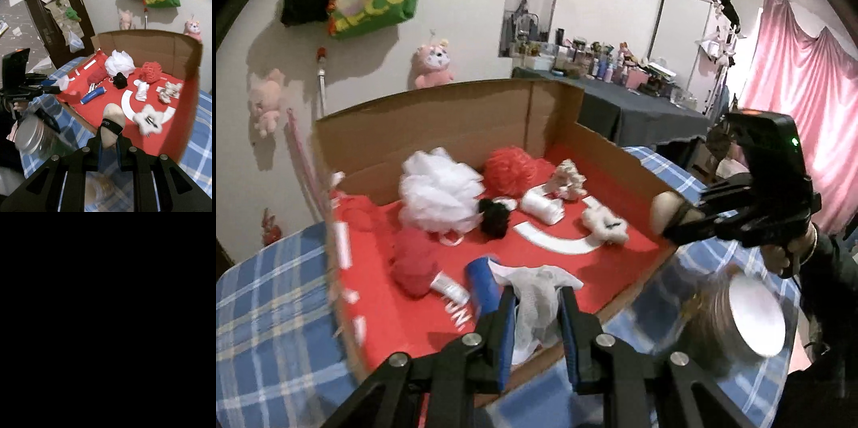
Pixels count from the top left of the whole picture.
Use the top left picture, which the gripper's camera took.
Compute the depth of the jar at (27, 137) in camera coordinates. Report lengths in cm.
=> Around 9.3 cm
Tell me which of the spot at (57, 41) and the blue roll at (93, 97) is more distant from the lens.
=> The spot at (57, 41)
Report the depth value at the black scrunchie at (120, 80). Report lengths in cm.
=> Around 25.3 cm
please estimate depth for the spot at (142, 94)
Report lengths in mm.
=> Around 220 mm
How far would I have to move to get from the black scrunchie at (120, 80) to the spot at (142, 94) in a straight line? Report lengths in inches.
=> Around 2.8 in
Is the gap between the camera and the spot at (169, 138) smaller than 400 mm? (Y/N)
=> Y
